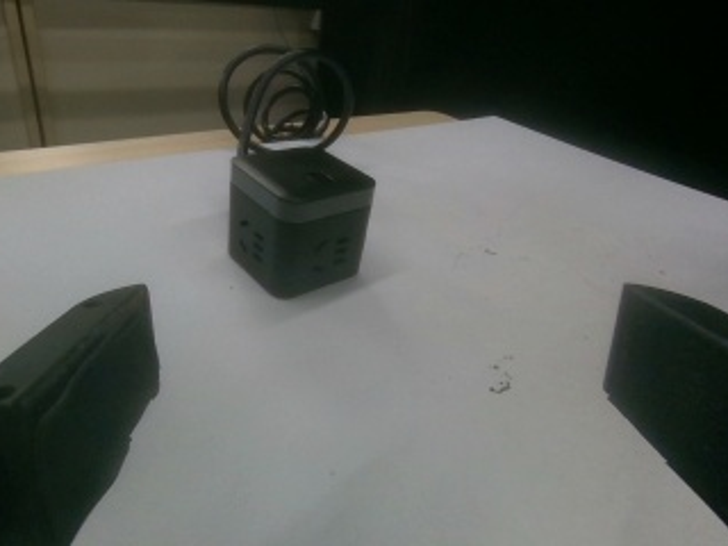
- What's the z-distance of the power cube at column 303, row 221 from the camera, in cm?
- Approximately 23.3 centimetres
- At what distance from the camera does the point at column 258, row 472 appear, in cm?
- Approximately 17.0 centimetres
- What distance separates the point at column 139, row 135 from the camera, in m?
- Approximately 1.469 metres
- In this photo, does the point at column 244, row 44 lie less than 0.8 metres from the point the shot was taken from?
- No
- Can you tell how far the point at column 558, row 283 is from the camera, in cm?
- Approximately 32.0 centimetres
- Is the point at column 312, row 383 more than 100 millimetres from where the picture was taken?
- Yes
